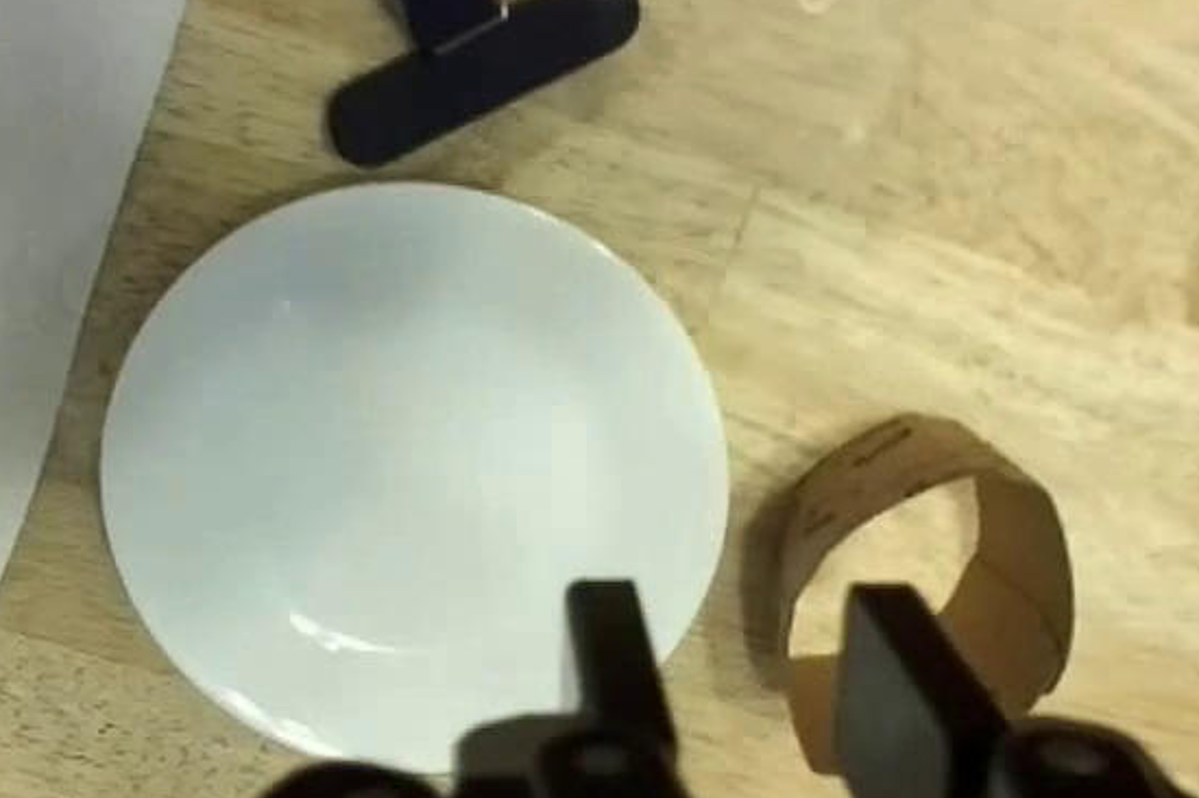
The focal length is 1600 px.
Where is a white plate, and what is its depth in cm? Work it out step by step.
Location: (413, 441)
Opposite edges: (136, 607), (678, 323)
Size in the image = √((678 - 136)² + (607 - 323)²) = 612 px
Actual size ≈ 17.0 cm
Distance = focal length · actual size / size in the image = 1600 · 17.0 / 612 = 44.4 cm
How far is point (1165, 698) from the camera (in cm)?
47.5
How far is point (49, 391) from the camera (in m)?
0.446
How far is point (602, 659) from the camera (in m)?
0.149
